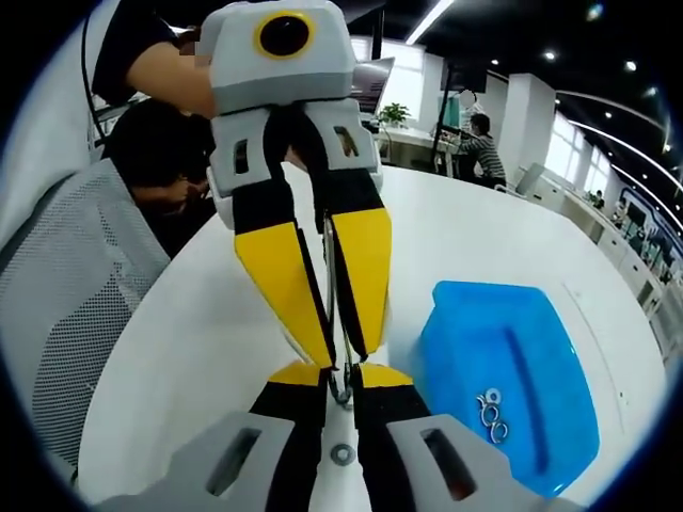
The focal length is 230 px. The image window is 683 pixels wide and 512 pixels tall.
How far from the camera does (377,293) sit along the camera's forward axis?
6.7 cm

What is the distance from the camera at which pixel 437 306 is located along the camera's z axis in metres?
0.134

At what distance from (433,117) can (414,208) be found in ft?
13.609

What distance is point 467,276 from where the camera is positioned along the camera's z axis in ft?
0.763

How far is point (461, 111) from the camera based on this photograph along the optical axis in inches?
49.79

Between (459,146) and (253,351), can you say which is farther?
(459,146)

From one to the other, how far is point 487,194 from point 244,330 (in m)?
0.653

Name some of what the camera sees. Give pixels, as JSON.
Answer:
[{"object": "grey mesh chair", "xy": [64, 321]}]

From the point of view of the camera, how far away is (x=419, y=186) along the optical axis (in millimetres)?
475

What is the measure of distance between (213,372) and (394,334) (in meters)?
0.140

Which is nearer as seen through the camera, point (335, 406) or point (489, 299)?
point (335, 406)

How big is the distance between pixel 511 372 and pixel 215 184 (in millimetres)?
238

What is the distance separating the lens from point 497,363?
0.142 metres

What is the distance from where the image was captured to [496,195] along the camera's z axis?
1.781 feet

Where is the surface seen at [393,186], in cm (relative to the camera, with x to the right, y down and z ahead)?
(10.6, -15.6, 45.0)

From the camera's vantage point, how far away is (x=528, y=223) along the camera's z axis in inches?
16.26

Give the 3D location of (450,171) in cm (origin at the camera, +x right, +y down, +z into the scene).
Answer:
(105.9, -87.4, 191.2)
